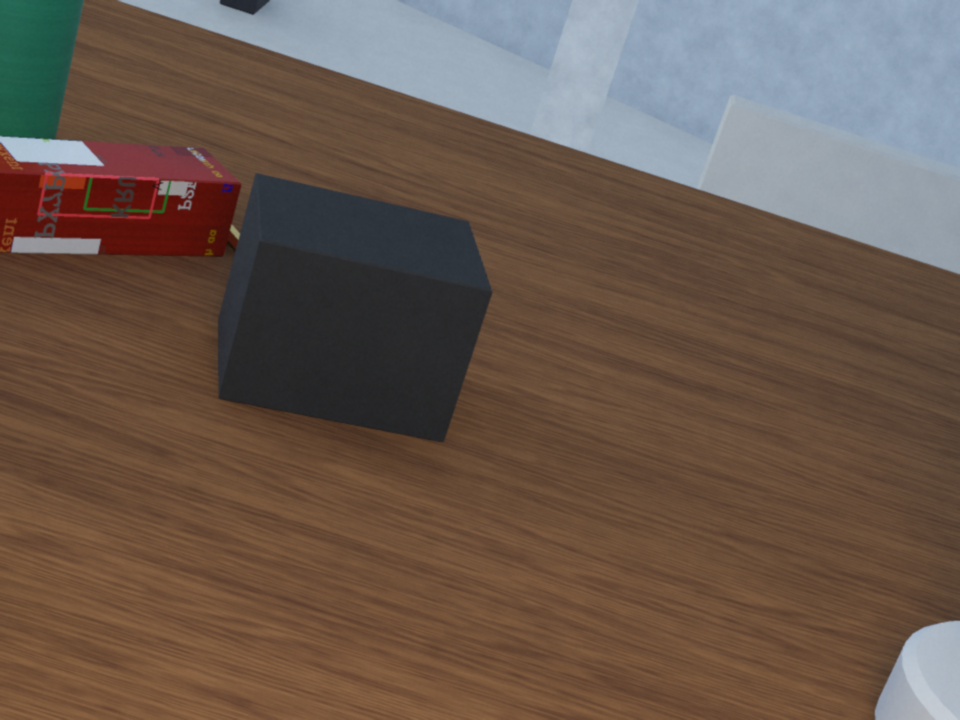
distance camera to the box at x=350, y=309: 74.0cm
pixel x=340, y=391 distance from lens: 75.7cm
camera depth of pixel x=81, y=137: 97.6cm
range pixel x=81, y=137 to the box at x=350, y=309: 30.6cm
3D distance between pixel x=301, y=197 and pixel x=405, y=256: 6.0cm
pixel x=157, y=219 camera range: 85.3cm
